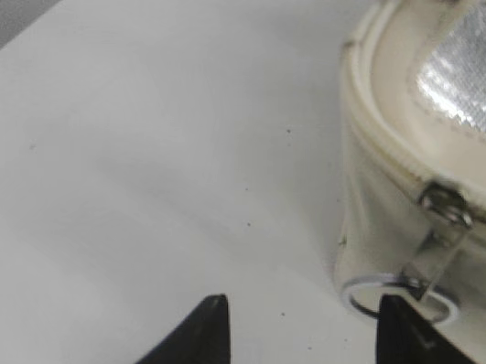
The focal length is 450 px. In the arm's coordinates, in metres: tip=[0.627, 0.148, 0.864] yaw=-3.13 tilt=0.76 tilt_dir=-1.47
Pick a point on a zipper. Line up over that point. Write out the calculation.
Zipper: at (446, 202)
Spot straight below the gripper: (318, 362)
Gap right in the image ≈ 0.035 m
Gap up in the image ≈ 0.027 m
Image right, in the arm's axes = (cos(yaw), sin(yaw)) = (cos(-3.13), sin(-3.13)) = (-1.000, -0.012)
Image up, in the arm's axes = (-sin(yaw), cos(yaw)) = (0.012, -1.000)
Move = gap right × image right + gap up × image up = 0.035 × (-1.000, -0.012) + 0.027 × (0.012, -1.000) = (-0.035, -0.027) m
Target = tip + move = (0.627, 0.148) + (-0.035, -0.027) = (0.592, 0.121) m
Length of the move = √((-0.035)² + (-0.027)²) = 0.044 m
Already lined up (within 0.02 m)? 0.044 ≥ 0.02, so no
